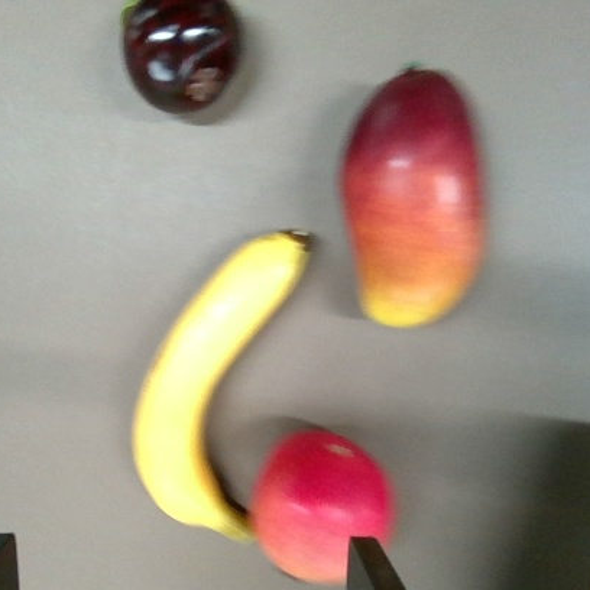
Measuring in pixels up from the bottom edge of the photo, is the banana at a greater height than the apple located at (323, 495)?
[A] no [B] yes
[B] yes
Reading the image line by line, starting at the top like a page of text, which of the apple or the banana comes earlier?
[A] the banana [B] the apple
[A] the banana
If I widen the canvas only on the side where the apple lies relative to the gripper, do I extend the left or right edge?
[A] right [B] left
[A] right
